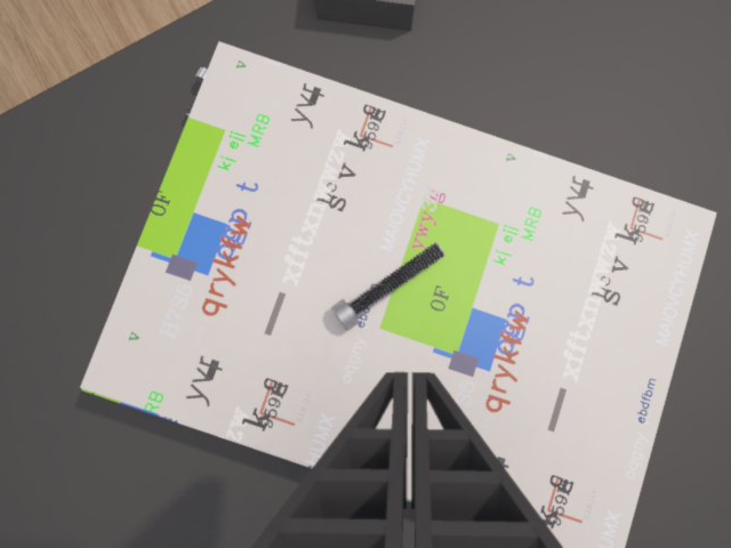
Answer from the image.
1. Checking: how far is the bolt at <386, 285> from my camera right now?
~9.4 inches
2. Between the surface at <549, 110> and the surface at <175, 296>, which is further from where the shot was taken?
the surface at <549, 110>
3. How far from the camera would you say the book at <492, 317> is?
~9.6 inches
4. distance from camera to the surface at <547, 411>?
~9.5 inches
